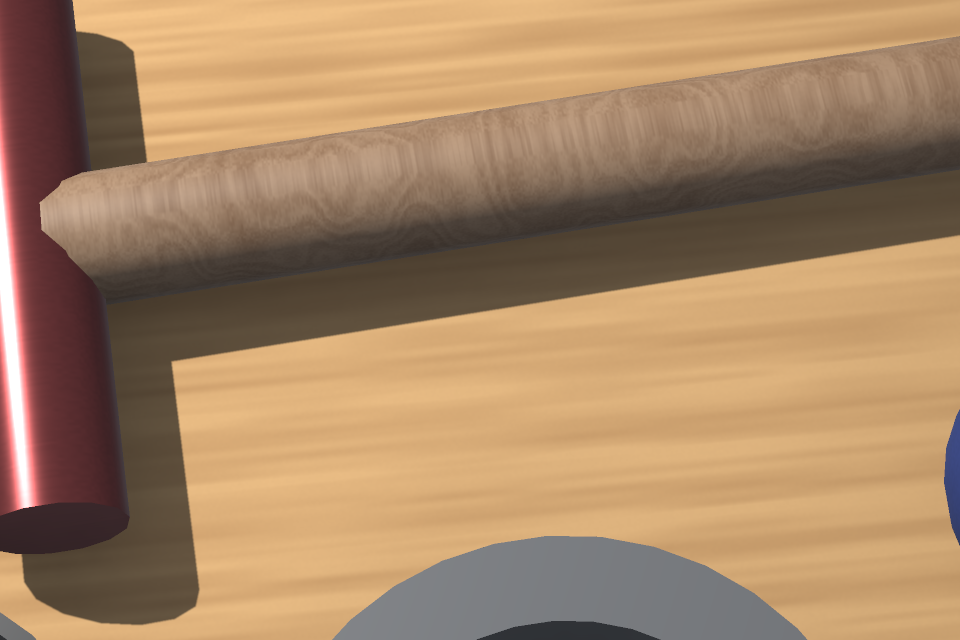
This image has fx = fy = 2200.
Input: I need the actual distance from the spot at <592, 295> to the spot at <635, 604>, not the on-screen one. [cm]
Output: ~7.1 cm
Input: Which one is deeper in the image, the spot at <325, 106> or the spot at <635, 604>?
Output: the spot at <325, 106>
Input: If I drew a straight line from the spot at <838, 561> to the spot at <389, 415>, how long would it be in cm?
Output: ~8.6 cm
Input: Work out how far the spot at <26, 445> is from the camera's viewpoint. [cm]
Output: ~38.0 cm
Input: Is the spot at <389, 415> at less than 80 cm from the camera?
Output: yes
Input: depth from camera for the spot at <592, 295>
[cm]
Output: ~41.9 cm
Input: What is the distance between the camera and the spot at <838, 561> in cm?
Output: ~39.8 cm
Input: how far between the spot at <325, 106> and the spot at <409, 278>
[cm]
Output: ~4.1 cm
